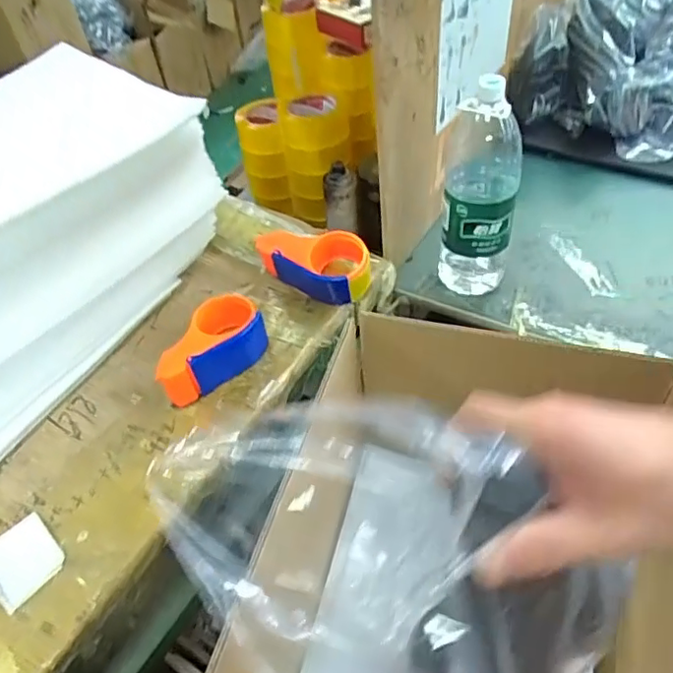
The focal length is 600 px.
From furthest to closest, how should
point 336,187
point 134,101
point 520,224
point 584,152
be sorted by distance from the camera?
1. point 584,152
2. point 520,224
3. point 336,187
4. point 134,101

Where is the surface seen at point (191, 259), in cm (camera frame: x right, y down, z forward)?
(-21.5, -11.5, 88.8)

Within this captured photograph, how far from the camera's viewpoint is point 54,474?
2.263ft

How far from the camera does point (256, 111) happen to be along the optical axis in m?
1.05

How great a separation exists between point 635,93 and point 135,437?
116.2 centimetres

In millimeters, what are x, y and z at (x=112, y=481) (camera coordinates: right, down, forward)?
(-253, 164, 676)

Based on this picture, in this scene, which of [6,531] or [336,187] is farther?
[336,187]

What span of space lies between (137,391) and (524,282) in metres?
0.61

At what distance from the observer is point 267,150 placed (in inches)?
41.17

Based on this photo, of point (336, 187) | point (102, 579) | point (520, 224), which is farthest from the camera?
point (520, 224)

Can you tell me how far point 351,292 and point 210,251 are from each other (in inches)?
9.50

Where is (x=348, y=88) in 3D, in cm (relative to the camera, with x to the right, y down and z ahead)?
(2.0, -40.0, 96.2)

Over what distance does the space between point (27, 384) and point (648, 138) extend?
120.4 cm

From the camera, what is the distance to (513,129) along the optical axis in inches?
30.23

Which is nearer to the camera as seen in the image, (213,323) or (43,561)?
(43,561)

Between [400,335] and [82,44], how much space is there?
7.390 ft

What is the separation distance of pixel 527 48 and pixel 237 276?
28.84 inches

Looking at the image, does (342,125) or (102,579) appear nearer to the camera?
(102,579)

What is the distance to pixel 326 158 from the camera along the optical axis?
0.96 m

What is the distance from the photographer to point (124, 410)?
2.438 feet

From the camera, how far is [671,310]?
894mm

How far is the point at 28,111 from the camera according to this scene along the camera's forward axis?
2.707 feet

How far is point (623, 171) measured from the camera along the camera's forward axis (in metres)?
1.16
